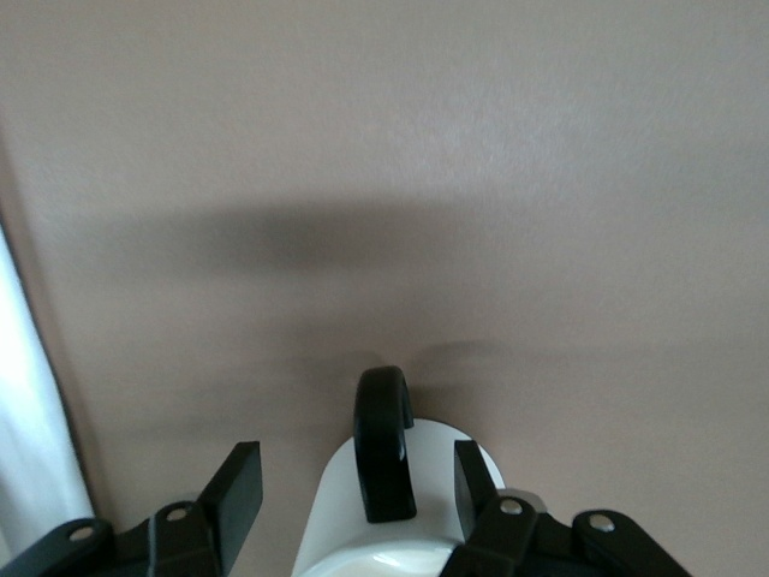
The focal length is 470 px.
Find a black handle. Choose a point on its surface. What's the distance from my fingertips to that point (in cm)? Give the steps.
Where the fingertips would meet: pixel (356, 459), depth ~ 16.4 cm
Black handle: pixel (382, 405), depth ~ 14.5 cm
Ahead = object depth - fingertip depth = 14.5 - 16.4 = -1.9 cm
Right of the fingertips ~ 0.9 cm
Down from the fingertips ~ -2.4 cm
Distance = sqrt(ahead**2 + right**2 + down**2) = sqrt((-1.9)**2 + 0.9**2 + (-2.4)**2) = 3.2 cm
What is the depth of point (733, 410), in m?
0.209
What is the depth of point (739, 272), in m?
0.197
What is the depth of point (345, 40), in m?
0.184
